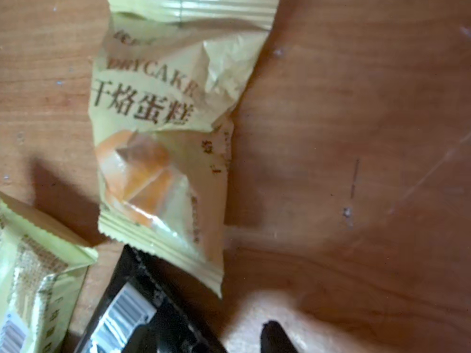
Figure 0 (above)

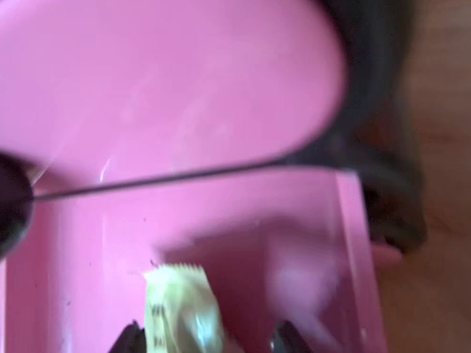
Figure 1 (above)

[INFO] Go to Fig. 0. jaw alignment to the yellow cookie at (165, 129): left by 1 cm, up by 6 cm
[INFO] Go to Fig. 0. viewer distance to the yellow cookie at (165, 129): 9 cm
